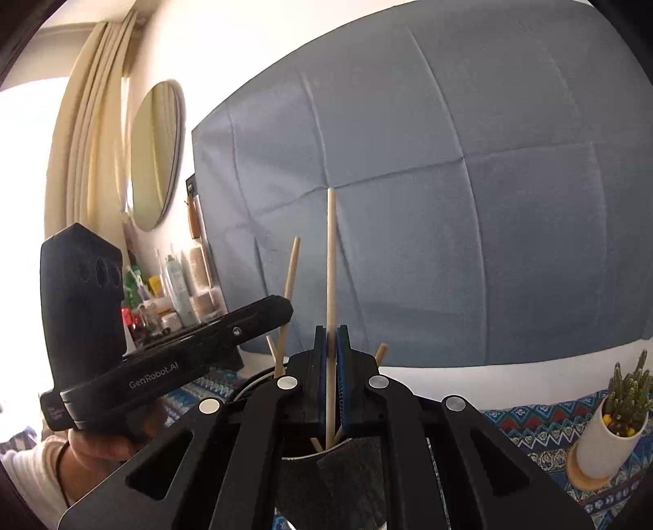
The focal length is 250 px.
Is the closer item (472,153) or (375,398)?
(375,398)

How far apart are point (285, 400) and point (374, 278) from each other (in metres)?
0.315

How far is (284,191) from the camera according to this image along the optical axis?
0.423 meters

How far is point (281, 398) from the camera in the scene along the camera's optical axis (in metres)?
0.071

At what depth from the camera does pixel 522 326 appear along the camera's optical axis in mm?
269

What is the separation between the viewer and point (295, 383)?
78 mm

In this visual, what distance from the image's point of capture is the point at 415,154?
0.974ft

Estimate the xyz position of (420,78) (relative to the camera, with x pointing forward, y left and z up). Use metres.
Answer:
(0.258, -0.132, 0.269)

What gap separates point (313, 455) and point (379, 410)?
5.1 cm

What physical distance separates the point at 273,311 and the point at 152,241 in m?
0.902

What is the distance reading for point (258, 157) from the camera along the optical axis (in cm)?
43.7

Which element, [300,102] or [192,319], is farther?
[192,319]

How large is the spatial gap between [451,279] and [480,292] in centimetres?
4.6

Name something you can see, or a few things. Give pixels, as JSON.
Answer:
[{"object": "holder", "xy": [261, 379]}, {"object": "white pot", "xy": [612, 436]}, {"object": "patterned cloth", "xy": [530, 424]}, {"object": "mirror", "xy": [157, 150]}]

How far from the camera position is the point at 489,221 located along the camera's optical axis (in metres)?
0.268

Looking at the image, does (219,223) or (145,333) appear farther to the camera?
(145,333)

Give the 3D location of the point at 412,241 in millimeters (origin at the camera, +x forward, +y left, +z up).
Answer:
(330, -118, 40)

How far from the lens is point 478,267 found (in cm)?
28.9
